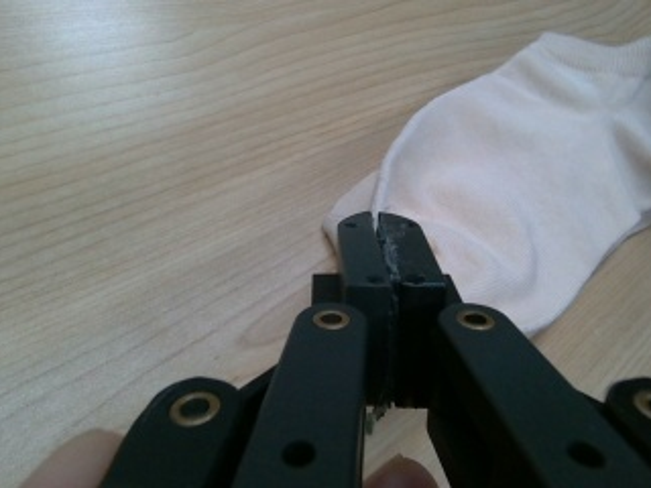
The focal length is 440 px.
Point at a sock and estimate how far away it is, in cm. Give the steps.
Location: (536, 165)
Opposite edges: (450, 92), (607, 251)
Apparent span = sqrt((607 - 450)**2 + (251 - 92)**2) = 223 px
Actual span ~ 9.3 cm
Depth = focal length * actual span / apparent span = 440 * 9.3 / 223 = 18.3 cm
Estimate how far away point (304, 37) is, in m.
0.209
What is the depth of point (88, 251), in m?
0.128
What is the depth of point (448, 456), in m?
0.074
